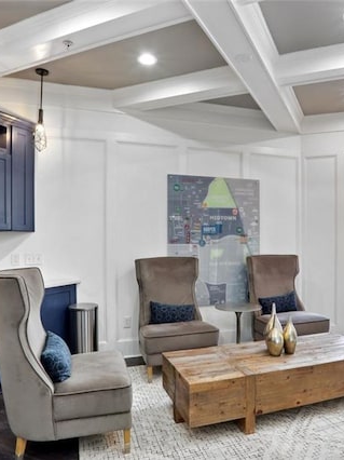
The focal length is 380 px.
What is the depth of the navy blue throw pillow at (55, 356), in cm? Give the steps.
Edges: (54, 332), (53, 383)
Actual size ~ 31.1 cm
Apparent size = sqrt((54 - 53)**2 + (383 - 332)**2) = 51 px
Depth = focal length * actual size / apparent size = 380 * 31.1 / 51 = 231.7 cm
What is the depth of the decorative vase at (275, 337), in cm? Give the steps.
Edges: (275, 319), (278, 356)
Actual size ~ 28.8 cm
Apparent size = sqrt((278 - 275)**2 + (356 - 319)**2) = 37 px
Depth = focal length * actual size / apparent size = 380 * 28.8 / 37 = 295.8 cm
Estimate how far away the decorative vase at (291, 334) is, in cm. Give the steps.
Edges: (290, 318), (290, 354)
Actual size ~ 28.5 cm
Apparent size = 354 - 318 = 36 px
Depth = focal length * actual size / apparent size = 380 * 28.5 / 36 = 300.8 cm
